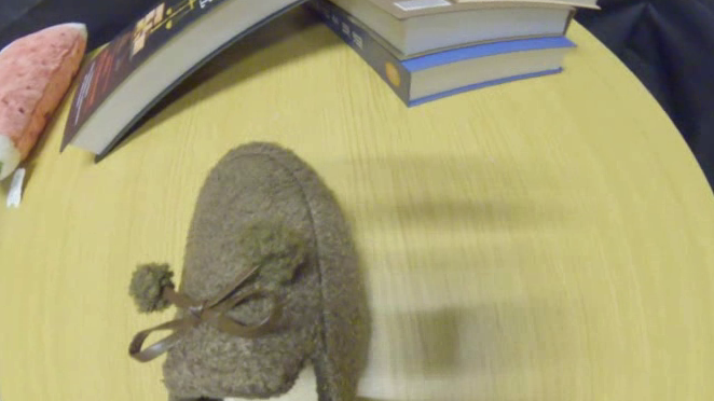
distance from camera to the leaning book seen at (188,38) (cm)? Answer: ~20.1 cm
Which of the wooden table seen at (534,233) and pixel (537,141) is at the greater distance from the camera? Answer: Pixel (537,141)
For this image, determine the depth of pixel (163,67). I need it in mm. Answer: ~213 mm
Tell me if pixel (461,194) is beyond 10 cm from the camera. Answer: Yes
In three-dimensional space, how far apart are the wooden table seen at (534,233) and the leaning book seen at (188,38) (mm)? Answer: ~273 mm
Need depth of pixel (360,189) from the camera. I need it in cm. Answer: ~20.9 cm
